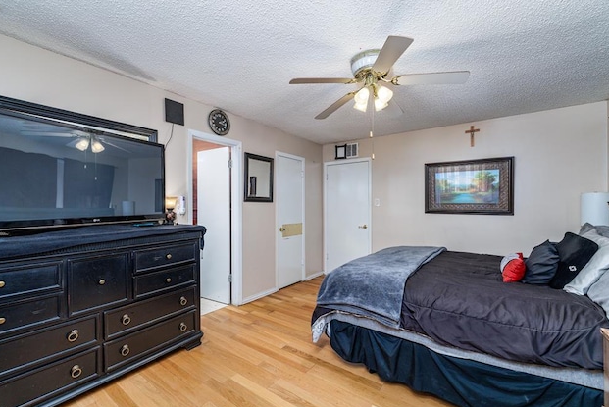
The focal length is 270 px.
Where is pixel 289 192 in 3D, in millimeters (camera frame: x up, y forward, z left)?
(166, 4252, 227)

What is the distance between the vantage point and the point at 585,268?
169 centimetres

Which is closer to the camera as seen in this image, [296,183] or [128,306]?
[128,306]

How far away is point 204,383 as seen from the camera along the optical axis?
1.95 m

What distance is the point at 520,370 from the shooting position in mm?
1534

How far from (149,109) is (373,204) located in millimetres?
3297

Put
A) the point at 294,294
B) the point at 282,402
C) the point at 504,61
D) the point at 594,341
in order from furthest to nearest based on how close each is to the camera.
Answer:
the point at 294,294 > the point at 504,61 > the point at 282,402 > the point at 594,341

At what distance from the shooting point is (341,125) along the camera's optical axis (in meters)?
3.77

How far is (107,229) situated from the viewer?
1941mm

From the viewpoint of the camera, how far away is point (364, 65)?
6.56 ft

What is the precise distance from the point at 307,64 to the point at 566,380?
254cm

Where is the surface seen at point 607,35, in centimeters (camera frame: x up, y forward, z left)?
(109, 178, -197)

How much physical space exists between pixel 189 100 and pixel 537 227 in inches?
167

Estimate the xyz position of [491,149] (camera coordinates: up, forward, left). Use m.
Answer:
(0.69, 3.52, -2.41)

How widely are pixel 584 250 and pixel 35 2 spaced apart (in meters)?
3.58

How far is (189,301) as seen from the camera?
2.40m

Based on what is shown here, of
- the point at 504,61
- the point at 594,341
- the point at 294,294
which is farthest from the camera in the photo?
the point at 294,294

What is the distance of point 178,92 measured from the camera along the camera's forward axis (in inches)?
108

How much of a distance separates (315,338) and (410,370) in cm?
74

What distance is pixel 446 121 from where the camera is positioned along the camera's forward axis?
3.59 metres

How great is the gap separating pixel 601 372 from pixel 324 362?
164 centimetres

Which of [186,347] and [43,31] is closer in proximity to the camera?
[43,31]

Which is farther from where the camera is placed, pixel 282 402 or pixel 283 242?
pixel 283 242
